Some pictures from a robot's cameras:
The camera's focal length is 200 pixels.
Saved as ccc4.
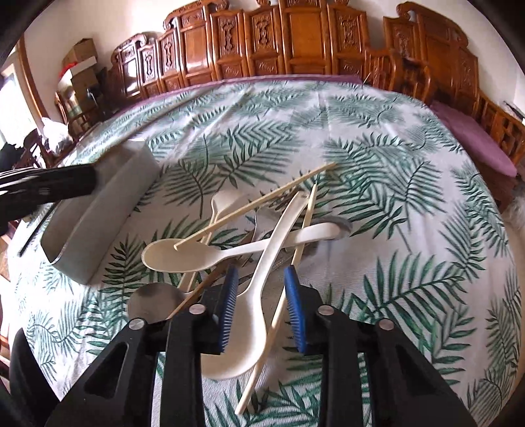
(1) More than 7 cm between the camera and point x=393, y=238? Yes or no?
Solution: Yes.
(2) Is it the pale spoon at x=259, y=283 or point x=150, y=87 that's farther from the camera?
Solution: Point x=150, y=87.
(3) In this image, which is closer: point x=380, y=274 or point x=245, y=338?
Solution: Point x=245, y=338.
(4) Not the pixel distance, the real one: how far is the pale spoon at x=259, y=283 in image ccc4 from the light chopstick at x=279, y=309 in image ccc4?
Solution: 2.3 cm.
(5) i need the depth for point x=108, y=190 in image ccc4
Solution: 18.2 cm.
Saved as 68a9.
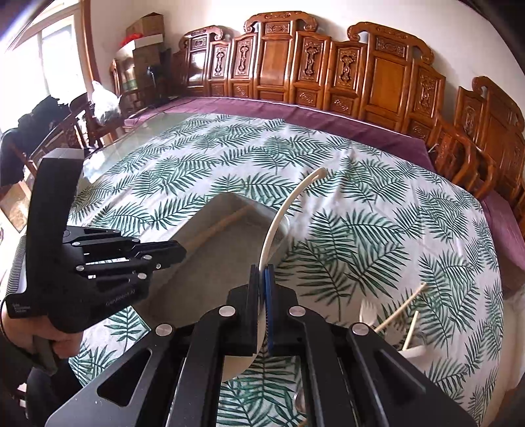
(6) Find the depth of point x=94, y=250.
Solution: 13.4 cm.
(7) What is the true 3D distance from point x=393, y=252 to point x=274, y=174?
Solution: 27.4 cm.
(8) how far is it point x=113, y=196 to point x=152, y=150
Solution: 20.2 cm.
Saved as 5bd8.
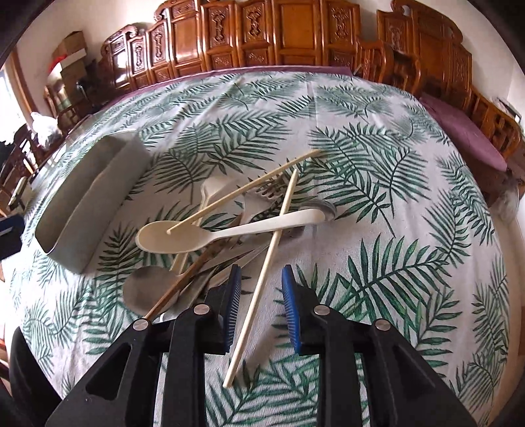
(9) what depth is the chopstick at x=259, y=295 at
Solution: 14.0 cm.
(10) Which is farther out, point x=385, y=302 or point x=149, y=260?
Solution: Point x=149, y=260.
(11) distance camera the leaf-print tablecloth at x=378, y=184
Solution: 19.5 cm.
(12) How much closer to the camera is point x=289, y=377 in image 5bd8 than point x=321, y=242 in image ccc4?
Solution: 5.6 cm.
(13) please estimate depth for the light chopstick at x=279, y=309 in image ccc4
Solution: 13.1 cm.
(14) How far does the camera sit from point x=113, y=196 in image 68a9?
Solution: 39.5 cm.
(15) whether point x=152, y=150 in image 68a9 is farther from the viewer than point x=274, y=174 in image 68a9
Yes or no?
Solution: Yes.
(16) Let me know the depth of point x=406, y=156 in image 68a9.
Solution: 69.5 cm.
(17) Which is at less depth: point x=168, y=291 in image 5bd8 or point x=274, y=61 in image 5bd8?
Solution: Point x=168, y=291 in image 5bd8.
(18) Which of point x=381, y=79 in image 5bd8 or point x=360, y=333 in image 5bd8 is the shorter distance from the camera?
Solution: Point x=360, y=333 in image 5bd8.
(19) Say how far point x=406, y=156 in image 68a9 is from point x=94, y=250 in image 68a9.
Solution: 102.5 cm.
